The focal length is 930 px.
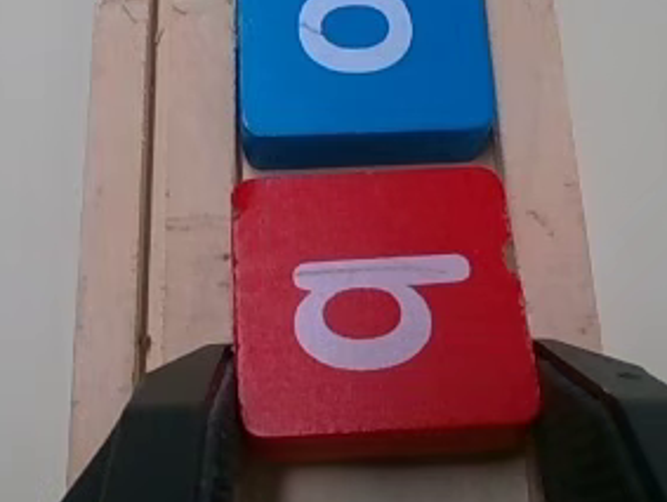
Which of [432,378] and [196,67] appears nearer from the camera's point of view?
[432,378]

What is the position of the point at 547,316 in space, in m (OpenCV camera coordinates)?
(0.027, 0.008, 0.119)

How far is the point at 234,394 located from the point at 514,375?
28 millimetres

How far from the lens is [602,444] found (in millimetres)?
79

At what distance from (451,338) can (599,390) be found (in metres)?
0.018

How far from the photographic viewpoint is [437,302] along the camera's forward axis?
0.098 metres

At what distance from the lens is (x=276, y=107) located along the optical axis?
117mm

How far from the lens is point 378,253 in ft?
0.330

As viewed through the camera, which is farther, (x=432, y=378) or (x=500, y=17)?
(x=500, y=17)

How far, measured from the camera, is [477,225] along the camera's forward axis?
0.336 ft

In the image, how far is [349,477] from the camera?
0.321 ft

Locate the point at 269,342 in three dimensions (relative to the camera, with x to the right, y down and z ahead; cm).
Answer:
(-0.7, 0.9, 9.5)

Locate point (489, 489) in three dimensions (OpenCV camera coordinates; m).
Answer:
(0.017, 0.026, 0.100)

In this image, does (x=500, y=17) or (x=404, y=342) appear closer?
(x=404, y=342)

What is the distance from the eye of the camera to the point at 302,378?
94 millimetres

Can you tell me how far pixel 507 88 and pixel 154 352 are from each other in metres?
0.060

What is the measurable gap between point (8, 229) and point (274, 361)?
51 millimetres

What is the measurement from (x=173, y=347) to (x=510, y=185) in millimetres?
49

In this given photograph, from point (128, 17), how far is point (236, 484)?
69 mm

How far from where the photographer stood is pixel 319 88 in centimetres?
11.8

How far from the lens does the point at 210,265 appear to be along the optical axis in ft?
0.385
